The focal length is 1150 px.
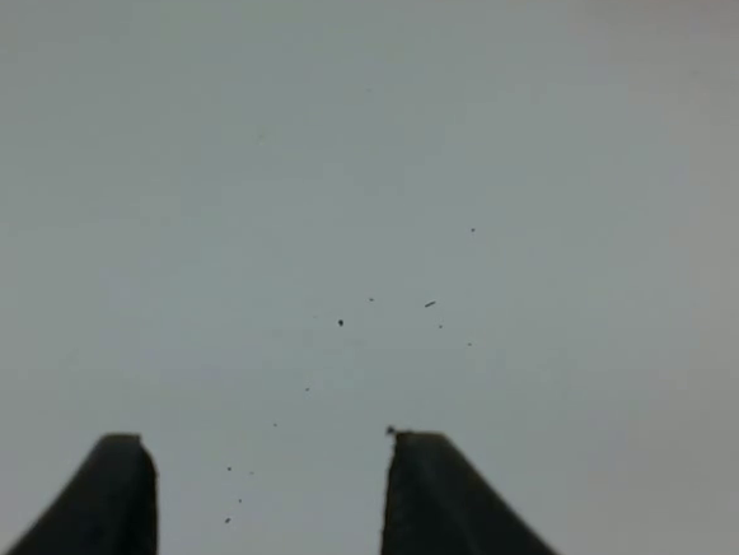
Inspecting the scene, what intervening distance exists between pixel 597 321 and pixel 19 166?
0.193 m

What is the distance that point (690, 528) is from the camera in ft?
0.878

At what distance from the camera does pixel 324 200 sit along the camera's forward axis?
0.355 meters

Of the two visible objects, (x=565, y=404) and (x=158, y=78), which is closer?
(x=565, y=404)

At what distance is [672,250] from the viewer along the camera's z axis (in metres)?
0.334

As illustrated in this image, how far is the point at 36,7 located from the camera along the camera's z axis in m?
0.449

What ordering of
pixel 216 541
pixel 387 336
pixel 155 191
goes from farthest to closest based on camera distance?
1. pixel 155 191
2. pixel 387 336
3. pixel 216 541

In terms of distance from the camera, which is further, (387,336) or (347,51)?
(347,51)

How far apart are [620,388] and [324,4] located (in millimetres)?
211

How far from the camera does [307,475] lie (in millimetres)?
280

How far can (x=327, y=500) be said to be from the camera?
0.275 meters

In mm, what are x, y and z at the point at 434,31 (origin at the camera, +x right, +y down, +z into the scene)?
(24, -90, 423)

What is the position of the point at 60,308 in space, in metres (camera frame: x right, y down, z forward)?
(-0.089, 0.009, 0.325)

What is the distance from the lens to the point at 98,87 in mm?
407

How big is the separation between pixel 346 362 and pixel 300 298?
0.091 feet

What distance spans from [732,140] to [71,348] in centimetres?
21.1

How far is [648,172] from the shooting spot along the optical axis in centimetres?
35.8

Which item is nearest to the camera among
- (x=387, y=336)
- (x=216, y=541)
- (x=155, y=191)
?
(x=216, y=541)

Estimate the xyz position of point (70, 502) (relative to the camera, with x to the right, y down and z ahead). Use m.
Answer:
(-0.025, 0.019, 0.097)

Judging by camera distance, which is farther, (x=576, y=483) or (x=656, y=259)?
(x=656, y=259)

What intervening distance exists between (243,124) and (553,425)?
0.157m

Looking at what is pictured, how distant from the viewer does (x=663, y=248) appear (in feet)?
1.095

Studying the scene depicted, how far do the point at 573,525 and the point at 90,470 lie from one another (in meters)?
0.183
